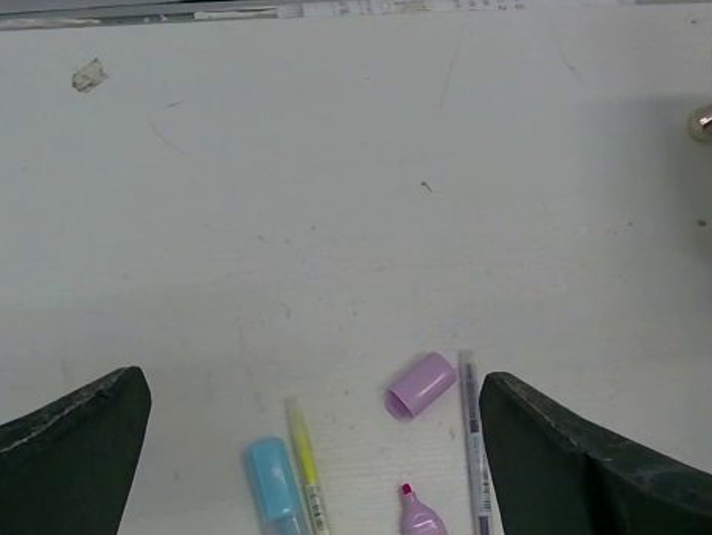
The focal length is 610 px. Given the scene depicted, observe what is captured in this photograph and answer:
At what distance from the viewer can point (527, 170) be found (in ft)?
1.530

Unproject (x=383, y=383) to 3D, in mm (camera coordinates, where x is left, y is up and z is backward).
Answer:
(-17, -73, -381)

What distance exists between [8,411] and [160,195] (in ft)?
0.562

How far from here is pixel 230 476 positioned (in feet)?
1.138

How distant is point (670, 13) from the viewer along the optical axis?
558 mm

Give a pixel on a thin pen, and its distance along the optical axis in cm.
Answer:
[474,473], 36.0 cm

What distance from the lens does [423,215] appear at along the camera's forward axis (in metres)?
0.439

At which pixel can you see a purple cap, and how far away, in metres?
[420,384], 0.366 metres

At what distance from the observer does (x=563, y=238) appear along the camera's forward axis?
0.442 meters

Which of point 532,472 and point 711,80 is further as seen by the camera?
point 711,80

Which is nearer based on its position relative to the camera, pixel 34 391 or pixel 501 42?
pixel 34 391

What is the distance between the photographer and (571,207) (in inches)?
17.89

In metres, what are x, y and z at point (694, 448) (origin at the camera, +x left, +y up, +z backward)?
(-0.213, -0.114, -0.382)

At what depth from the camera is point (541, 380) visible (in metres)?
0.392

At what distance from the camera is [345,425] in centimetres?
36.7

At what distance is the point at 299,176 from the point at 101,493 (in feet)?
1.129

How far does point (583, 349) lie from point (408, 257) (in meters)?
0.131

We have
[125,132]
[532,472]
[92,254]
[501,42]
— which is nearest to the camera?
[532,472]
